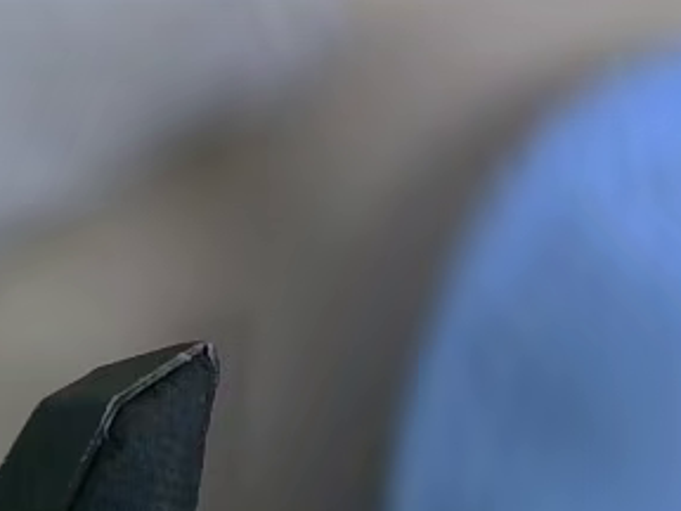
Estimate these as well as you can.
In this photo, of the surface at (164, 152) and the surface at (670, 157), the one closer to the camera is the surface at (164, 152).
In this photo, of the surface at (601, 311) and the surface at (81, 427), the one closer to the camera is the surface at (81, 427).
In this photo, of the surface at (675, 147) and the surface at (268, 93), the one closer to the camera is the surface at (268, 93).
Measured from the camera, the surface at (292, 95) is 143 mm away.
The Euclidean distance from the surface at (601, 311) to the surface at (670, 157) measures 39 mm.
